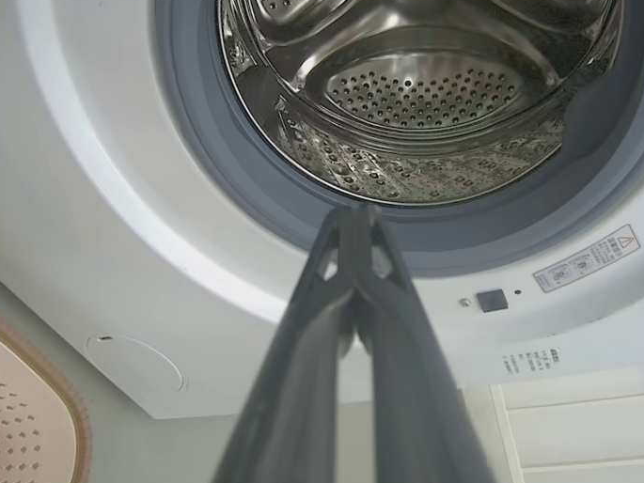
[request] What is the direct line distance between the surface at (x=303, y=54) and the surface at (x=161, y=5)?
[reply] 421 mm
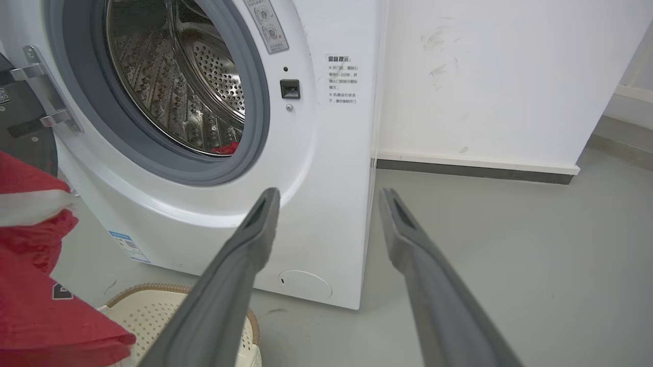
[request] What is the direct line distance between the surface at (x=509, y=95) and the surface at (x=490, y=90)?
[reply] 58 mm
